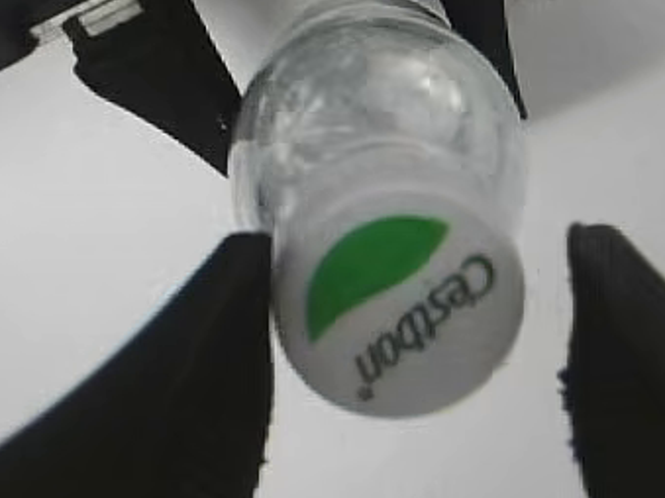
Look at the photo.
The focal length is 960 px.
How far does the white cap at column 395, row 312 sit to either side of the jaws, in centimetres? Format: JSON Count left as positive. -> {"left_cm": 0.4}
